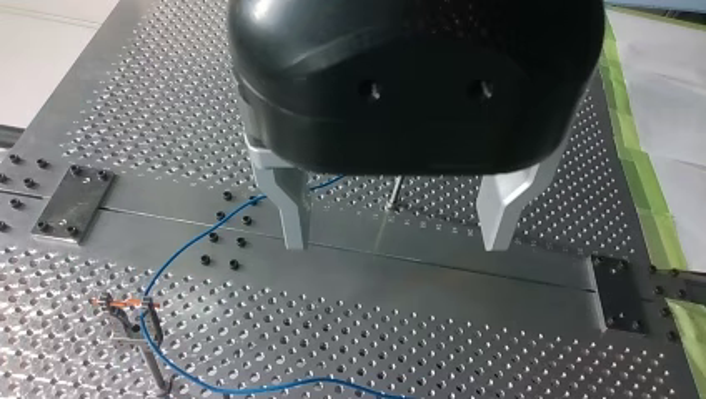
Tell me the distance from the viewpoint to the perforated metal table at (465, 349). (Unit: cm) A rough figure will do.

53 cm

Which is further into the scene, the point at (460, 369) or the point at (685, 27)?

The point at (685, 27)

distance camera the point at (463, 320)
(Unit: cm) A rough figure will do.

55 cm

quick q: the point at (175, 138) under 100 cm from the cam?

Yes

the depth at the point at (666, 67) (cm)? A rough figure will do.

94 cm

